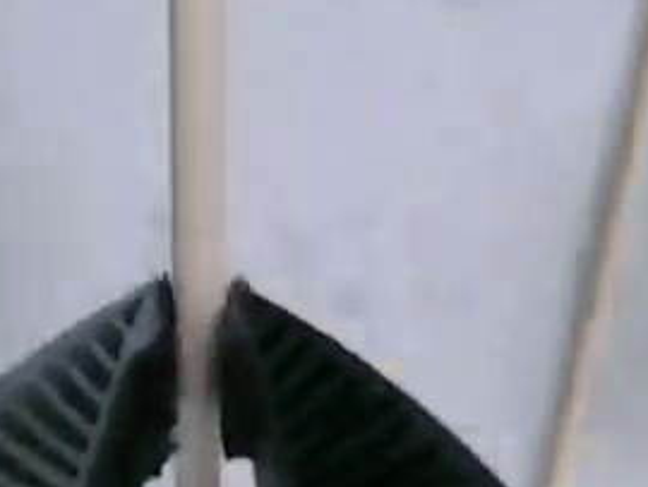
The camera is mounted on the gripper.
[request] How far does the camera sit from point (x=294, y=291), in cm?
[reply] About 28.3 centimetres
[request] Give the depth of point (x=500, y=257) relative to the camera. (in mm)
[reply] About 271 millimetres
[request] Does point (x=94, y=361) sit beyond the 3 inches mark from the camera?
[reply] Yep
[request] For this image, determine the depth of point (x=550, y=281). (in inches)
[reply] About 10.6 inches
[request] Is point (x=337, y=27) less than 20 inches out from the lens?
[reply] Yep
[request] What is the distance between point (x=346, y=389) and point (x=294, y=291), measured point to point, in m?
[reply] About 0.170 metres
